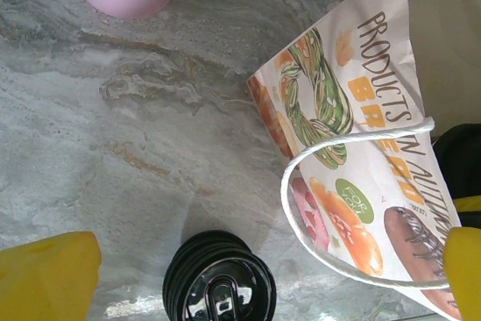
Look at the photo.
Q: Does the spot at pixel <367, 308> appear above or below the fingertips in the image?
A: below
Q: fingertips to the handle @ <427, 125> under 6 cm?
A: no
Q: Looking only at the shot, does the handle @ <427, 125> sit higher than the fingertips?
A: yes
